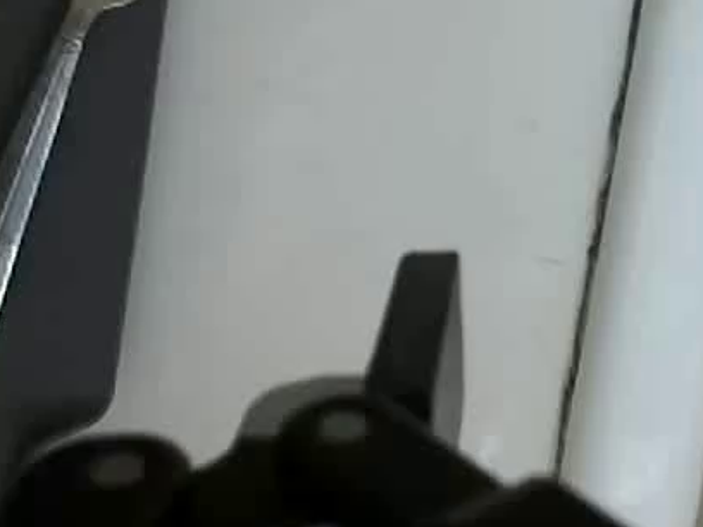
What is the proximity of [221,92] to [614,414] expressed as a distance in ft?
0.502

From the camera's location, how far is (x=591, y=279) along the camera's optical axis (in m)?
0.381

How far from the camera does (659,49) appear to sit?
34.6 centimetres

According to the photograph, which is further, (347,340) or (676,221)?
(347,340)

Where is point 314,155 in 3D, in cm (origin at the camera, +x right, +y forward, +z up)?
(-1.1, 38.7, 3.3)

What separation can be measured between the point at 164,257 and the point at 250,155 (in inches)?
1.70

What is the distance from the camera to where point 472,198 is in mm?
381

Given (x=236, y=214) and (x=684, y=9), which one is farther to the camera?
(x=236, y=214)

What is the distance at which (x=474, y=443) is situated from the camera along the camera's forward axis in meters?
0.405

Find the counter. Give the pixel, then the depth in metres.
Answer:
[385, 26], 0.370 metres

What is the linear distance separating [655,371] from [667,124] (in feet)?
0.248

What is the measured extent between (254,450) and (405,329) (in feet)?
0.074

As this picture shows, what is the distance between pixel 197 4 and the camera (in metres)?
0.379

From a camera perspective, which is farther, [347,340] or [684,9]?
[347,340]

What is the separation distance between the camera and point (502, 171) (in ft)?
1.234

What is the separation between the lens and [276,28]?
376 millimetres

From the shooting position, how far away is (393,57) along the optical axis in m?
0.372

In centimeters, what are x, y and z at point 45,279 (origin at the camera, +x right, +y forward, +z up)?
(-8.9, 40.0, -0.4)
